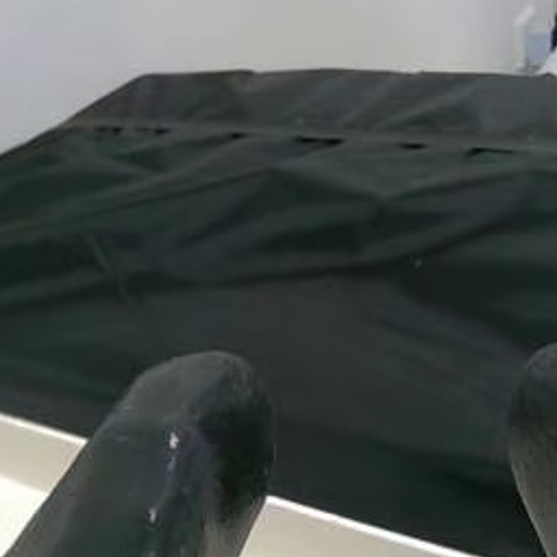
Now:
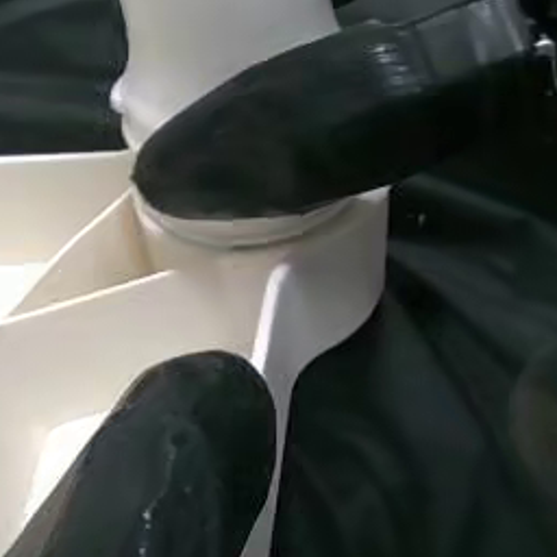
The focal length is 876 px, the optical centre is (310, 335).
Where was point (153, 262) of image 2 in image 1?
out of view
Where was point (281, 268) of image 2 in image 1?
out of view
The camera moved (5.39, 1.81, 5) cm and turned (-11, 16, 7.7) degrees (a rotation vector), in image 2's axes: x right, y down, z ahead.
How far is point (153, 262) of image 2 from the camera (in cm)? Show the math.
Same point in image 1: out of view, so can't triangulate
Depth ≈ 19.5 cm
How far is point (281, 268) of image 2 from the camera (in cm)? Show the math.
Same point in image 1: out of view, so can't triangulate
Depth ≈ 17.2 cm
